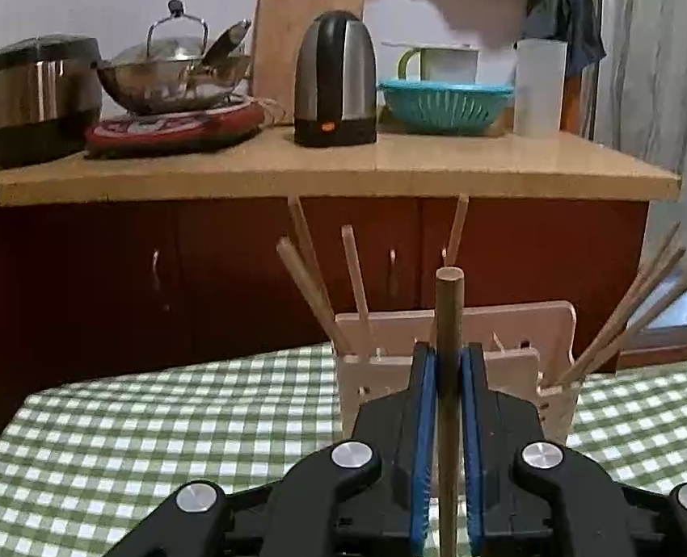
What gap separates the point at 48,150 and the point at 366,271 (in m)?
0.663

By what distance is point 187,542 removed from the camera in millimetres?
64

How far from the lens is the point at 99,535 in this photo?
0.337 metres

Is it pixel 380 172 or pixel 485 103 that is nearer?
pixel 380 172

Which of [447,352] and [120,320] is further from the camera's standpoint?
[120,320]

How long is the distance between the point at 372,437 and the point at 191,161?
73.0 centimetres

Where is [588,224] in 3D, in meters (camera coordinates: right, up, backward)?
(0.372, 0.081, -0.690)

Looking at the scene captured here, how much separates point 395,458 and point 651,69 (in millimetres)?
1733

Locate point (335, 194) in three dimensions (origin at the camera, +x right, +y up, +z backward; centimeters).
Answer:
(-1.3, 11.3, -67.4)

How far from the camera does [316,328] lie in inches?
30.48

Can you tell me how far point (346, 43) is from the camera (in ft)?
2.465

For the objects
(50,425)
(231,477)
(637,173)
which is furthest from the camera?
(637,173)

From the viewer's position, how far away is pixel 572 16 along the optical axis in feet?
3.131

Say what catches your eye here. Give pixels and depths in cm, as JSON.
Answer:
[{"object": "checkered desk", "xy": [125, 466], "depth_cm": 41.6}]

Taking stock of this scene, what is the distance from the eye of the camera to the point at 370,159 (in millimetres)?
719

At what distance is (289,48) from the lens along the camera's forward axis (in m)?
1.082

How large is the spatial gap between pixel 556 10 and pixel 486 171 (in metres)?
0.638

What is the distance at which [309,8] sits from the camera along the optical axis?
1057 millimetres
